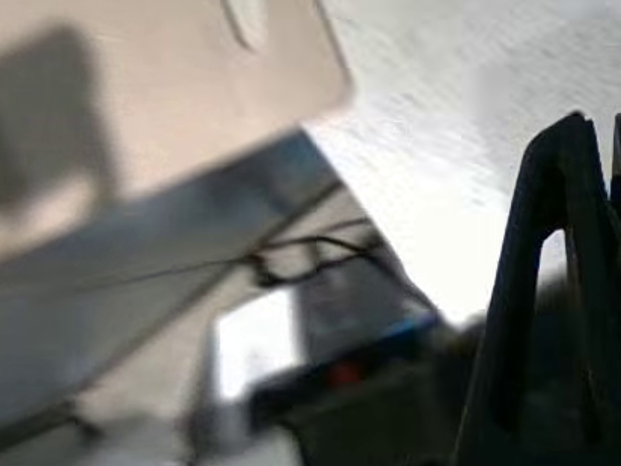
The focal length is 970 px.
the depth at the surface at (x=71, y=3)?
598 mm

Find the depth of the surface at (x=100, y=346).
1181 mm

Between the surface at (x=388, y=8) and the surface at (x=8, y=373), how far is it?
668 mm

How far from the camera would you say the surface at (x=8, y=373) is?
1051 mm

